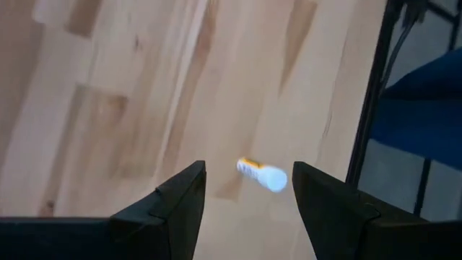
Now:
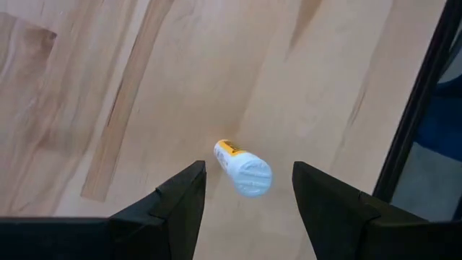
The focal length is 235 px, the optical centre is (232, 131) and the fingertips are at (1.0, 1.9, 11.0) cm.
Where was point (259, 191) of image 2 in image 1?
[278, 188]
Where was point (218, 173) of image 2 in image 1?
[240, 181]
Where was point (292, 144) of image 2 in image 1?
[287, 156]
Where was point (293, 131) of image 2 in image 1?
[285, 147]
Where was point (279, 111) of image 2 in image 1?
[276, 134]
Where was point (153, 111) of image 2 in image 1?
[194, 143]
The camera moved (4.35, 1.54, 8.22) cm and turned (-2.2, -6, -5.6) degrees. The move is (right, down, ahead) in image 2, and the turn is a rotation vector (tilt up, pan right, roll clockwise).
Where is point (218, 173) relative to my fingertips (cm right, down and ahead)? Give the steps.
Match in image 1: (240, 181)
Lens distortion: small
Without the rotation = (240, 181) rotated by (2.2, 6, 5.6) degrees = (260, 174)
Disparity in x = 260 - 218 = 42 px
Pixels from centre = 260 - 232 = 28 px
Depth = (focal length × move right - pixels from centre × move ahead) / disparity = (235 × 4.35 - 28 × 8.22) / 42 = (1022.25 - 230.16) / 42 = 792.09 / 42 = 18.9 cm
Right of the camera = (x - centre x) × depth / focal length = (218 - 232) × 18.9 / 235 = -1.1 cm
Down from the camera = (y - centre y) × depth / focal length = (173 - 131) × 18.9 / 235 = 3.4 cm
Offset = (right, down, depth) - fingertips = (-1.1, 3.4, 18.9) - (1.0, 1.9, 11.0) = (-2.1, 1.5, 7.9) cm
Between the fingers? no
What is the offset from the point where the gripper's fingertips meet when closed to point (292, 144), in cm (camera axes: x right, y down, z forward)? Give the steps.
Match in image 1: (287, 156)
Lens distortion: small
Without the rotation = (287, 156) rotated by (2.2, 6, 5.6) degrees = (311, 154)
Disparity in x = 311 - 292 = 19 px
Pixels from centre = 311 - 232 = 79 px
Depth = (focal length × move right - pixels from centre × move ahead) / disparity = (235 × 4.35 - 79 × 8.22) / 19 = (1022.25 - 649.38) / 19 = 372.87 / 19 = 19.6 cm
Right of the camera = (x - centre x) × depth / focal length = (292 - 232) × 19.6 / 235 = 5.0 cm
Down from the camera = (y - centre y) × depth / focal length = (144 - 131) × 19.6 / 235 = 1.1 cm
Offset = (right, down, depth) - fingertips = (5.0, 1.1, 19.6) - (1.0, 1.9, 11.0) = (4.0, -0.8, 8.6) cm
Between the fingers? no
